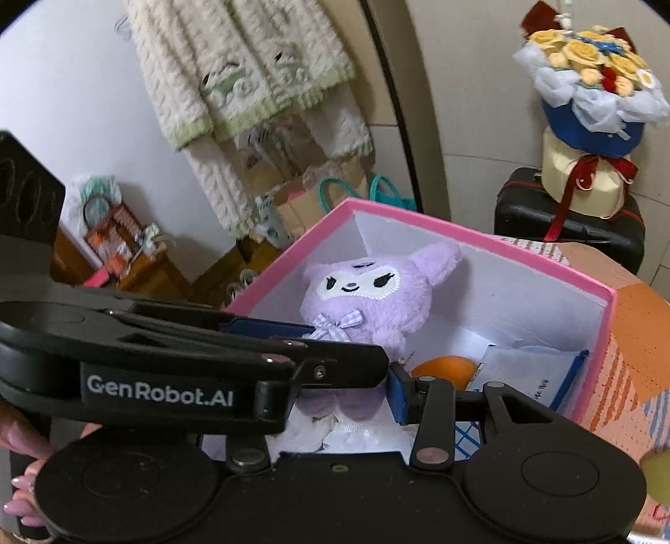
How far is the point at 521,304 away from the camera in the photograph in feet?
0.581

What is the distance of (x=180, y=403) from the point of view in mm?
60

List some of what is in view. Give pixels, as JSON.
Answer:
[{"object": "orange ball", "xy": [444, 370]}, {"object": "patterned cloth", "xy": [628, 355]}]

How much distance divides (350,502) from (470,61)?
0.788m

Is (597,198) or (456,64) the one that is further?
(456,64)

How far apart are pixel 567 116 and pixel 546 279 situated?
1.214 ft

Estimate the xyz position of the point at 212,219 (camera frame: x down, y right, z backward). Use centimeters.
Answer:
(-36.3, -60.3, -138.6)

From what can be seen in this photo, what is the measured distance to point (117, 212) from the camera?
94.9 cm

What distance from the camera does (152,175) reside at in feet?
3.572

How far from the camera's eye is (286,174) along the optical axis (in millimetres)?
1323

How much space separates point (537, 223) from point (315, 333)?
570 millimetres

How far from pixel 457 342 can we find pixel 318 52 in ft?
2.718

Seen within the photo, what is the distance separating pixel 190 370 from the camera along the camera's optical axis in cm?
6.2

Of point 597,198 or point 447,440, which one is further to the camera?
point 597,198

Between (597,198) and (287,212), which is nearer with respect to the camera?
(597,198)

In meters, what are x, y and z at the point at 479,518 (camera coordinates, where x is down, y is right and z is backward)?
(0.036, 0.023, -0.037)

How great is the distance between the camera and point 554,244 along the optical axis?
293 millimetres

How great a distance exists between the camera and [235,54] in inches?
22.06
